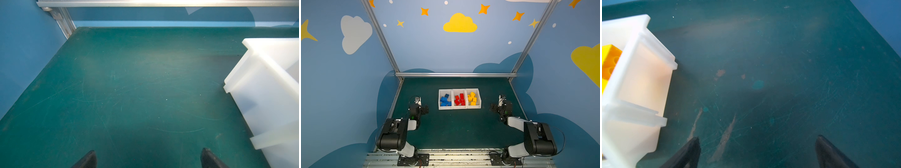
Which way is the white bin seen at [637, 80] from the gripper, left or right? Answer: Left
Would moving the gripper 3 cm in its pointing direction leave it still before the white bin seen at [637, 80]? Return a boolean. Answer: True
